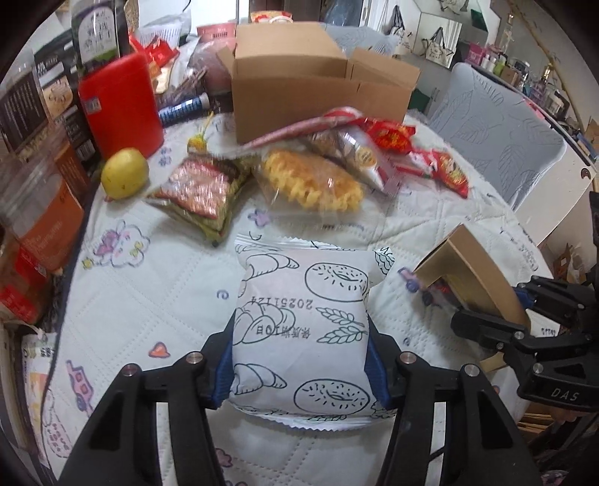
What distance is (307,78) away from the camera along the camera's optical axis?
0.638 ft

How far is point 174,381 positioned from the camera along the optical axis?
6.0 cm

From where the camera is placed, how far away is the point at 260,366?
74 mm

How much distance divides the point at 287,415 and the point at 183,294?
0.365 ft

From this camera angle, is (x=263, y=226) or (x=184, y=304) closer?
(x=184, y=304)

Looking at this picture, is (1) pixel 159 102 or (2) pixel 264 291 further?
(1) pixel 159 102

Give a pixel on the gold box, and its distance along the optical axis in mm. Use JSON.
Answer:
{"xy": [475, 276], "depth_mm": 105}

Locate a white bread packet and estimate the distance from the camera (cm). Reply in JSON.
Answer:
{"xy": [301, 325], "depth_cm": 8.0}

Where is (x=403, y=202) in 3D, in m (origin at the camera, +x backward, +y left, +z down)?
(-0.213, -0.106, -0.052)

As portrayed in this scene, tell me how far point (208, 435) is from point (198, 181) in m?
0.170

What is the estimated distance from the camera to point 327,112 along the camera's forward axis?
23.7cm

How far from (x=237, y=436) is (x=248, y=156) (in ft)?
0.682

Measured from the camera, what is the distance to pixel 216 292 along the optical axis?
15.0 centimetres

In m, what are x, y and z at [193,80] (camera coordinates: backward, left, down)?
(-0.286, 0.183, -0.303)

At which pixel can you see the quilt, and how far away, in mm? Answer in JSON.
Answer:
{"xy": [149, 284], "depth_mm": 149}

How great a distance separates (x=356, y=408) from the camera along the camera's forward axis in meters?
0.072

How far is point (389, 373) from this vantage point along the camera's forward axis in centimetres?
6.9

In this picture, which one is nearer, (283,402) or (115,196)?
(283,402)

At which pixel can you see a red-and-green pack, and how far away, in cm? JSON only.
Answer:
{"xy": [202, 190], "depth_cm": 16.3}

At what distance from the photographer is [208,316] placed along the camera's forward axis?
140 mm

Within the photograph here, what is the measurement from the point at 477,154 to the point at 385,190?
0.575m

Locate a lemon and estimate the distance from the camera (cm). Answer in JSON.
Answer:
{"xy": [125, 172], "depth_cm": 17.3}

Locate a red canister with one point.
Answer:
(119, 104)
